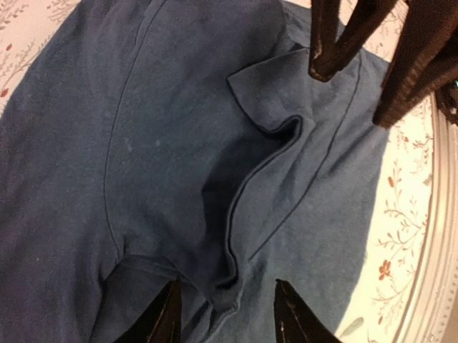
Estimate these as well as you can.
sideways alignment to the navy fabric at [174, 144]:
3.1 centimeters left
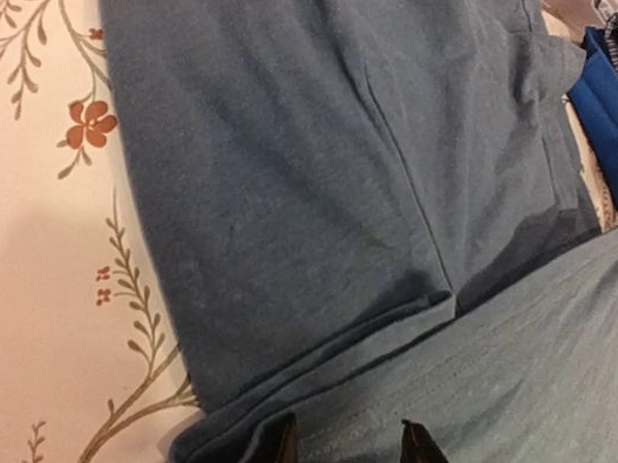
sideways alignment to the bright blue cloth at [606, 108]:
21.4 centimeters right
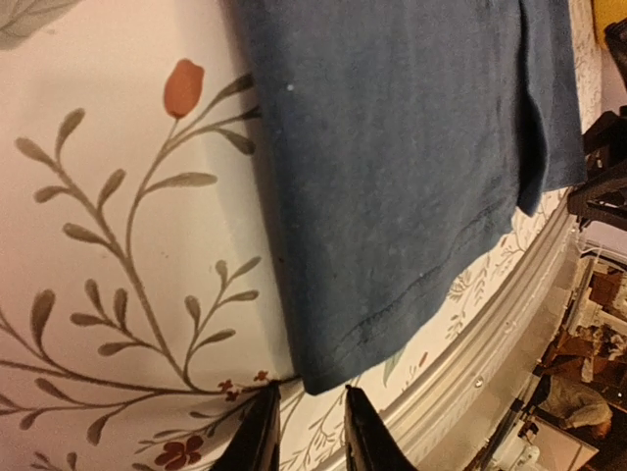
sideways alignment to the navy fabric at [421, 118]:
3.3 centimeters right
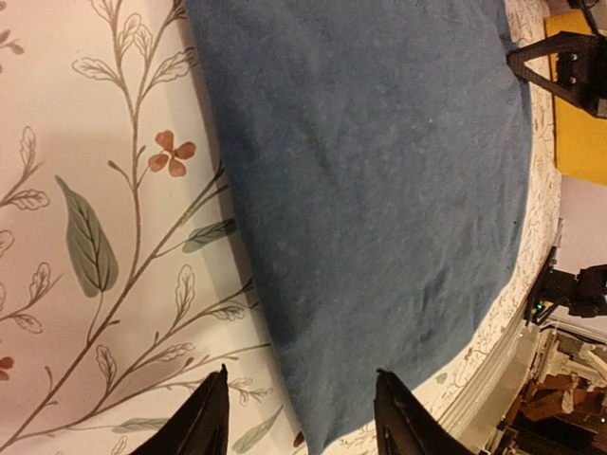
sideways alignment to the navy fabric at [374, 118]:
2.9 centimeters right
